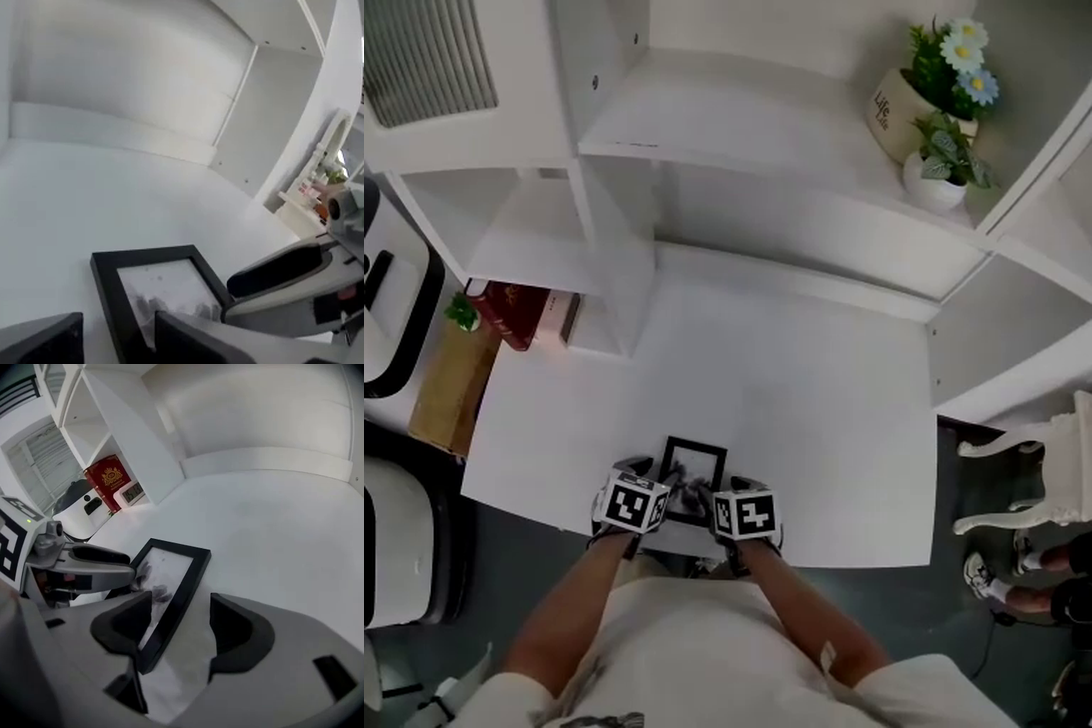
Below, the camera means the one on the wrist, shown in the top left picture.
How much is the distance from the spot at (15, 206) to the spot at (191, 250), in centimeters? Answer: 19.2 centimeters
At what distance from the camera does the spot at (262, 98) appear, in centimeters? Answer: 63.3 centimeters
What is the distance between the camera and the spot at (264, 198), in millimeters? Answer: 665 millimeters
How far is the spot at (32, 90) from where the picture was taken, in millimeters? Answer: 319 millimeters
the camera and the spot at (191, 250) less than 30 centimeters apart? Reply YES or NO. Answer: YES
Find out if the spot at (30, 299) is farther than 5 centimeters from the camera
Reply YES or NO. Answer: YES
